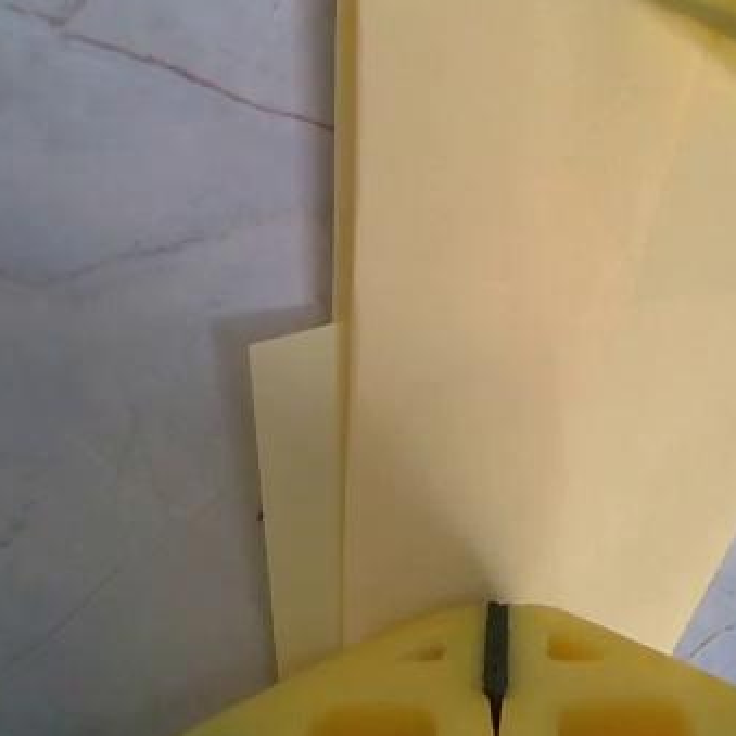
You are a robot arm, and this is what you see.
jaws-to-paper located at (543, 244) translation ... 0.5 centimetres to the right, 4.1 centimetres up, 1.6 centimetres forward.
